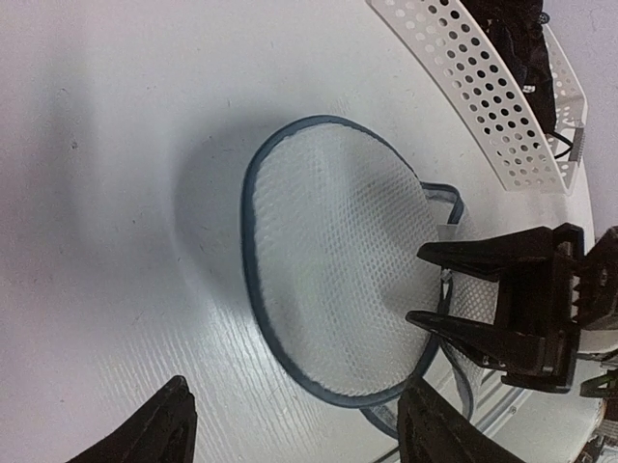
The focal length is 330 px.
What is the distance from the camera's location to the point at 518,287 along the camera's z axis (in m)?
0.174

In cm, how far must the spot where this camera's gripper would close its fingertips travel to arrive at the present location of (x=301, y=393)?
15.2

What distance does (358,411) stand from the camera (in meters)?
0.246

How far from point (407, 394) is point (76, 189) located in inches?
8.14

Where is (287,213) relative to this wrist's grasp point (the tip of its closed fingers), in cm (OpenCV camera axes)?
(-0.6, -5.9, 7.4)

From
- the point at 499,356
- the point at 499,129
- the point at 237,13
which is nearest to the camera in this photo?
the point at 499,356

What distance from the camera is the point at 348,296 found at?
176mm

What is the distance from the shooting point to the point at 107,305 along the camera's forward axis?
178mm

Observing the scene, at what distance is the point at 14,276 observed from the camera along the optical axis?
0.503 ft

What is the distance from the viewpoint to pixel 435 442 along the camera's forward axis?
0.217 ft

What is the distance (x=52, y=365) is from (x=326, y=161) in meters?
0.218

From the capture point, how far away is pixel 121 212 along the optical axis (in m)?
0.185

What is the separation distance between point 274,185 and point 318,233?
0.035 m

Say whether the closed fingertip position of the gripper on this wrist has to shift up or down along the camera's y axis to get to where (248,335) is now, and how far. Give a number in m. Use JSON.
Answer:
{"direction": "down", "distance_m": 0.021}

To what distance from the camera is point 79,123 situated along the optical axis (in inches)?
6.86

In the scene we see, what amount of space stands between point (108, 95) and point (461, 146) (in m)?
0.319

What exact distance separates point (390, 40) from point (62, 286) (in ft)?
1.119

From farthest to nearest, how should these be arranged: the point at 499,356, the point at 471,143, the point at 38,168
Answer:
the point at 471,143, the point at 38,168, the point at 499,356

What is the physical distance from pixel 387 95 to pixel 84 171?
9.73 inches

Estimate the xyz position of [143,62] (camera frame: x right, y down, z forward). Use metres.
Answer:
(-0.109, -0.114, 0.191)

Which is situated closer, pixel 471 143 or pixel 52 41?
pixel 52 41

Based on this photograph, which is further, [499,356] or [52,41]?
[52,41]

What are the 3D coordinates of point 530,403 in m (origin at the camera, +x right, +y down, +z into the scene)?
(0.338, 0.261, 0.355)

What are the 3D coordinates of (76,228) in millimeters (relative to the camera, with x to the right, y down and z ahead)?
(-139, 1, 173)

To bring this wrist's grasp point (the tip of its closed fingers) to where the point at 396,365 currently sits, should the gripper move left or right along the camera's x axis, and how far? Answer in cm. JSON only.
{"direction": "right", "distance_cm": 5.6}

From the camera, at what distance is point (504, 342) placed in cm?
14.2
